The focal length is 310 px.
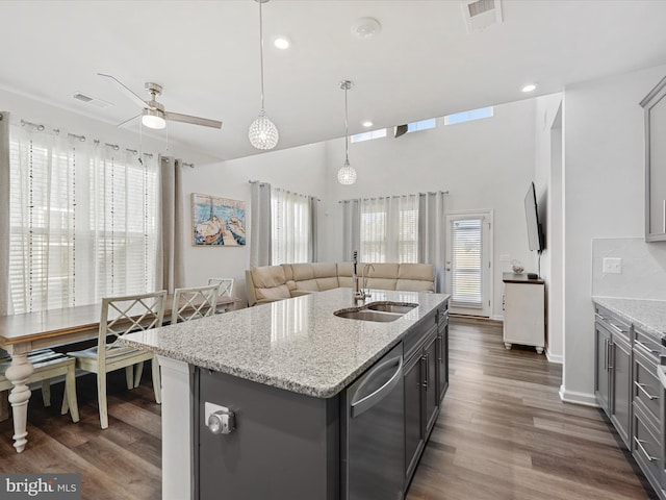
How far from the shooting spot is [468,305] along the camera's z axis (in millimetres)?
5973

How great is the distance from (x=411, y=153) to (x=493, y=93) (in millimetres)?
3827

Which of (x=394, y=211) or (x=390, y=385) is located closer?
(x=390, y=385)

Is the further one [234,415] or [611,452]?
[611,452]

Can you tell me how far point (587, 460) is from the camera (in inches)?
74.9

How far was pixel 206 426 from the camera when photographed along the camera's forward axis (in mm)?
1152

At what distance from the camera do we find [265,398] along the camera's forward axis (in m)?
1.01

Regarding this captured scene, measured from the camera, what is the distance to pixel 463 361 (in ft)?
11.9

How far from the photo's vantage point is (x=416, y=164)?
21.3ft

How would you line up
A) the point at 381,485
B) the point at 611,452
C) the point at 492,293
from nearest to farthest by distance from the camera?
the point at 381,485, the point at 611,452, the point at 492,293

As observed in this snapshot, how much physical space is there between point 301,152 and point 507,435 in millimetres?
5938

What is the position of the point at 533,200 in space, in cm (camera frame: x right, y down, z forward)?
(239, -59, 370)

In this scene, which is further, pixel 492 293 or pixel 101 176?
pixel 492 293

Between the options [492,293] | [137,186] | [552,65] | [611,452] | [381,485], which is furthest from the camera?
[492,293]

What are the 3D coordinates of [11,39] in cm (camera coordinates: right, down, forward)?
(-214, -140, 206)

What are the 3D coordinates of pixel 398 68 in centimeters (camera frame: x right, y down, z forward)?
(50, -140, 240)

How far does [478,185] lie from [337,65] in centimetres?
447

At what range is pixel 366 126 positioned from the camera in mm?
3619

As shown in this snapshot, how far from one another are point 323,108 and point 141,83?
5.26 feet

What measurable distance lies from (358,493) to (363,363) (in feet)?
1.40

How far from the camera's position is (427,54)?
7.29 ft

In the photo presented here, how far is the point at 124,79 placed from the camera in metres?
2.55

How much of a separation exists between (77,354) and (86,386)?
84 cm
